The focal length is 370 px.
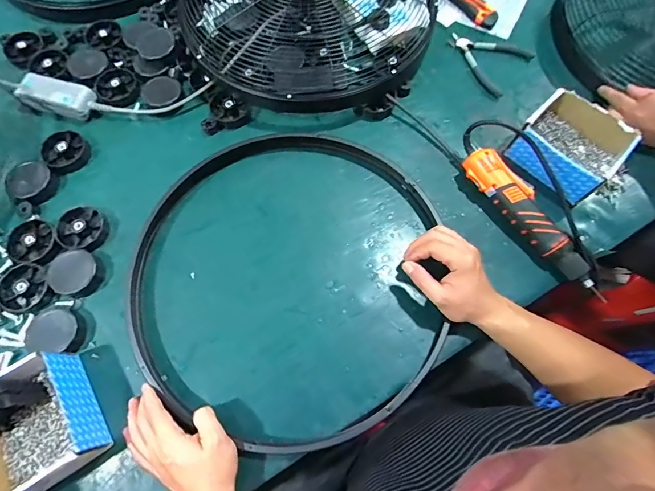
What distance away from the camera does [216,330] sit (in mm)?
517

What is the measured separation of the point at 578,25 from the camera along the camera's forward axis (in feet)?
2.10

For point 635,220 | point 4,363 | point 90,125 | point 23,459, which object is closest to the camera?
point 23,459

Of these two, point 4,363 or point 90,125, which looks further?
point 90,125

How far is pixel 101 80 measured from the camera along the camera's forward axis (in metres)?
0.63

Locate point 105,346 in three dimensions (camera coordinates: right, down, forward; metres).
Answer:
(-0.305, 0.139, 0.507)

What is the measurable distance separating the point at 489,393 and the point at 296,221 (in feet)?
1.45

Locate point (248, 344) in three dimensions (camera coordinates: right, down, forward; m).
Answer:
(-0.110, 0.138, 0.512)

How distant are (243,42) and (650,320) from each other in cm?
105.5

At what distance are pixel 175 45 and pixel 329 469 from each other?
755mm

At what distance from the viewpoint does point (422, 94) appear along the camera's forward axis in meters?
0.63

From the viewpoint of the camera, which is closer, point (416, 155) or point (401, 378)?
point (401, 378)

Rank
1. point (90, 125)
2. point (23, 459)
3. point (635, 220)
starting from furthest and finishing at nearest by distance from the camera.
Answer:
point (90, 125) → point (635, 220) → point (23, 459)

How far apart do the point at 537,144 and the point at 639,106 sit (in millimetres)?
172

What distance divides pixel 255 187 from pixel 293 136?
11.2 cm

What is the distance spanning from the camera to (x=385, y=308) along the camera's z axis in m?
0.51

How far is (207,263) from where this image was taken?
0.55m

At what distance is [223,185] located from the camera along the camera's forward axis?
1.913ft

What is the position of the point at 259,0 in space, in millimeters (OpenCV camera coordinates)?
(-126, -454, 685)

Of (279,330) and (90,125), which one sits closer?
(279,330)

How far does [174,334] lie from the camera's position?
1.677ft

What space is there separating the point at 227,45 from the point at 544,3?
0.60 meters

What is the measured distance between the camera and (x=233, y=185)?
23.01 inches
